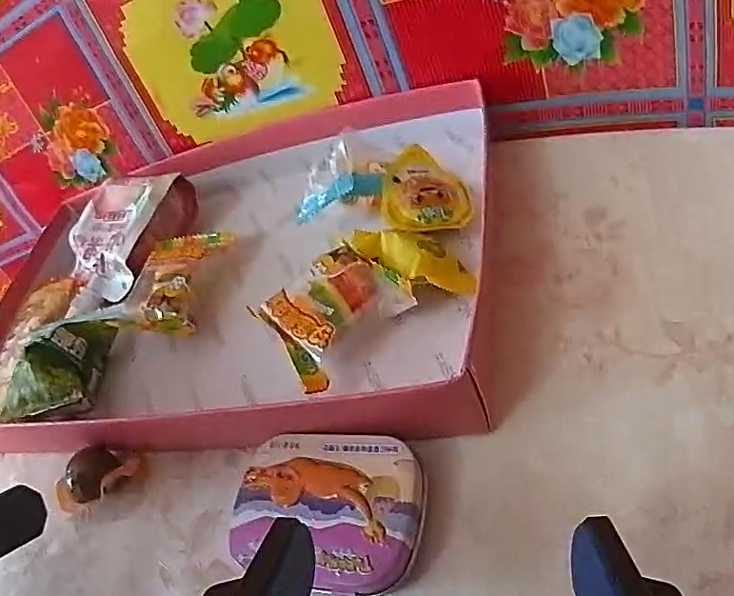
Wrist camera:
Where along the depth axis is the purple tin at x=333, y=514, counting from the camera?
Around 15.5 cm.
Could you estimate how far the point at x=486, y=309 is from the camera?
Around 18.3 cm.
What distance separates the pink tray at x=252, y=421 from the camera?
Around 18.0 cm.
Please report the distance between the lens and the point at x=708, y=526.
Around 12.8 cm.
